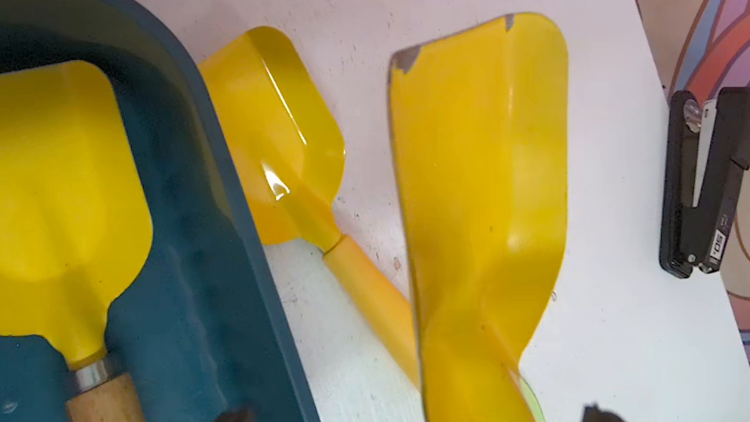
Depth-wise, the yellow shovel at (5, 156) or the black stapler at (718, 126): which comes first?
yellow shovel
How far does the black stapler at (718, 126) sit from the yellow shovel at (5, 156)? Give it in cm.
46.9
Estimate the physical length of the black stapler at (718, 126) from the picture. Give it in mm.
138
